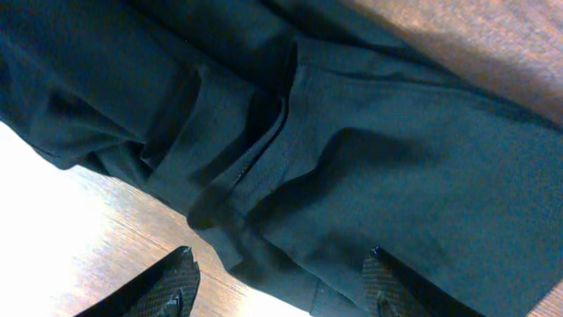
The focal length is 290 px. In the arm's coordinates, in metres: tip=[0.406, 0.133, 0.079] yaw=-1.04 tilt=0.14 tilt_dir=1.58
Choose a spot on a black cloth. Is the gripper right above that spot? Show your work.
Black cloth: pixel (325, 151)
Spot straight below the gripper: (292, 189)
Offset right in the image: about 0.016 m
Offset up in the image: about 0.019 m
Image right, in the arm's axes = (cos(yaw), sin(yaw)) = (cos(-1.04), sin(-1.04)) = (0.506, -0.862)
Image up, in the arm's axes = (-sin(yaw), cos(yaw)) = (0.862, 0.506)
Move = offset right * image right + offset up * image up = 0.016 * (0.506, -0.862) + 0.019 * (0.862, 0.506) = (0.024, -0.004) m
New position = tip + move = (0.406, 0.133) + (0.024, -0.004) = (0.430, 0.129) m
Distance to move = sqrt(0.024^2 + (-0.004)^2) = 0.024 m
Lined up (within 0.02 m)? 0.024 >= 0.02, so no
